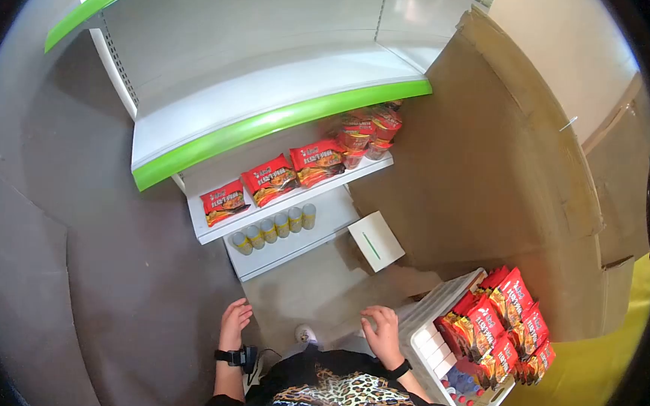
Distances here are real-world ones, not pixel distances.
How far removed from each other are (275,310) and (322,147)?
0.98 meters

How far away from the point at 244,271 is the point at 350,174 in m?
0.82

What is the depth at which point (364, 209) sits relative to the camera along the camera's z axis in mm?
1374

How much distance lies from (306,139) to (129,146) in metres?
0.62

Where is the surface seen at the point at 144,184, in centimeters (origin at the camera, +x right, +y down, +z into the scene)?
(-37.8, -4.1, 37.4)

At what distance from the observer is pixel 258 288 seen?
4.289 ft

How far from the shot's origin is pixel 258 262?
127.6cm

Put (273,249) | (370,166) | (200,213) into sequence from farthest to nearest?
(273,249)
(370,166)
(200,213)

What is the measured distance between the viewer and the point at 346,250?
1449mm

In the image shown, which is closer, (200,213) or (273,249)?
(200,213)

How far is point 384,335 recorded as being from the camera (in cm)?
38.4

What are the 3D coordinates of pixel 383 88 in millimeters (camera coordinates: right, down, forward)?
(163, -315, 567)

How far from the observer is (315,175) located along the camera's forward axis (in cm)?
80.6

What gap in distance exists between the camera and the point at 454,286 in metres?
0.75

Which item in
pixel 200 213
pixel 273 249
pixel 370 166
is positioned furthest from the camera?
pixel 273 249

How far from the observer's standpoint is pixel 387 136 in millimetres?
840

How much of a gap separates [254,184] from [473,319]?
2.725ft

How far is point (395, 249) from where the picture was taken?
1.18 meters

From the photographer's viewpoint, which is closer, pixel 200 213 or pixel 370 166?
pixel 200 213

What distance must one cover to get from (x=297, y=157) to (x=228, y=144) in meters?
0.38

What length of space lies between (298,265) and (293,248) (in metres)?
0.12

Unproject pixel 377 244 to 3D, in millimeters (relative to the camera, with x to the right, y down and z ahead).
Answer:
(281, 221, 1193)
